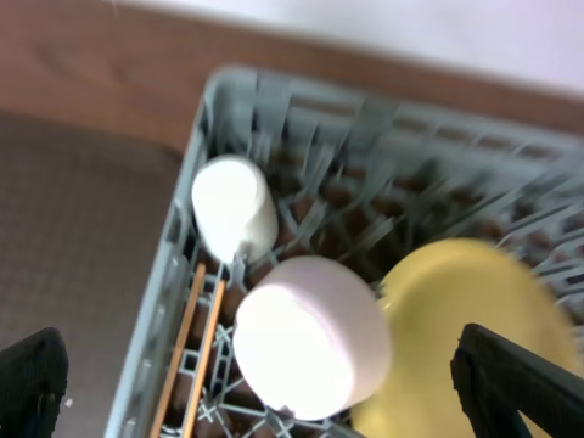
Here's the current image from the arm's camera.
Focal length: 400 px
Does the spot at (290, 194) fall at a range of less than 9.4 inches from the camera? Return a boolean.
False
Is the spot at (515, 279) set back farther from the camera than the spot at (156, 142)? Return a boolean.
False
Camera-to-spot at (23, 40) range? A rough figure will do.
17 inches.
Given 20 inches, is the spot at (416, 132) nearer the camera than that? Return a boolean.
True
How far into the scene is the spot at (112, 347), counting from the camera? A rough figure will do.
13 inches.
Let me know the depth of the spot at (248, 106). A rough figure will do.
14 inches.
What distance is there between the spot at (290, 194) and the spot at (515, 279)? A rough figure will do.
8 inches.
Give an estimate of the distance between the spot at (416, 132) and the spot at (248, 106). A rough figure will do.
6 inches.
